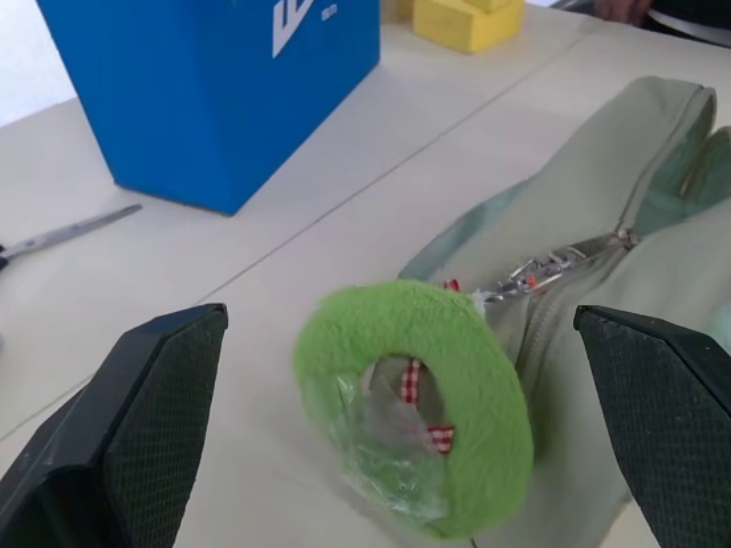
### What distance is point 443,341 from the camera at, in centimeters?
About 12.6 centimeters.

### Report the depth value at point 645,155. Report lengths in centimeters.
19.8 centimeters from the camera.

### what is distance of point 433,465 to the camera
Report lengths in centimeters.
Approximately 12.8 centimeters.

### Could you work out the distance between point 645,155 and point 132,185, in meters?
Close to 0.395 meters.

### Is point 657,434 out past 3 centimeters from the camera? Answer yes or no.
Yes.

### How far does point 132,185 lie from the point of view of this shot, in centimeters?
Maybe 44.6 centimeters.

